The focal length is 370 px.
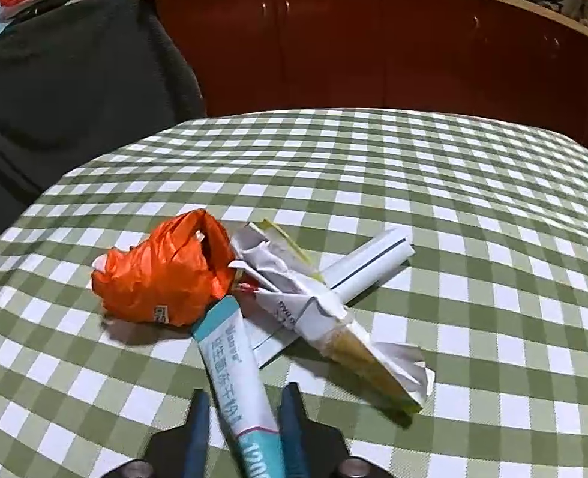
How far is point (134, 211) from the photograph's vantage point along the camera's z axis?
0.213 metres

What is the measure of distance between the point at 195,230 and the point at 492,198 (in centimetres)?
20.2

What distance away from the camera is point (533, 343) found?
0.137m

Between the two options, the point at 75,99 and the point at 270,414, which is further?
the point at 75,99

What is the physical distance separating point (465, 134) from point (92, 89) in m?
1.127

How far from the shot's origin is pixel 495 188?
25.7cm

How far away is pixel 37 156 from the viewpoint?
3.523 ft

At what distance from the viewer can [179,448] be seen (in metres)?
0.072

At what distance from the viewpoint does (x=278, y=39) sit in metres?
1.051

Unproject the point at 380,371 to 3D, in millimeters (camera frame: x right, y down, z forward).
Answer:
(29, 42, 113)

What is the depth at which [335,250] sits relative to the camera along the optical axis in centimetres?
17.6

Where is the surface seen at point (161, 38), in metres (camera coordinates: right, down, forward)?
(-0.376, -0.641, 0.971)

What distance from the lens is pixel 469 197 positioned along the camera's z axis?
0.744 feet

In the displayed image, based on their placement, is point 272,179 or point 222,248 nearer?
point 222,248

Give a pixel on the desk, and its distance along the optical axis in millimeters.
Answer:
[539,266], 173 millimeters

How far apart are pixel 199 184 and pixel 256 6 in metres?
1.013

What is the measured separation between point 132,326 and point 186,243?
4.8cm

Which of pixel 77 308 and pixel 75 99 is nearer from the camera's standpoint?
pixel 77 308
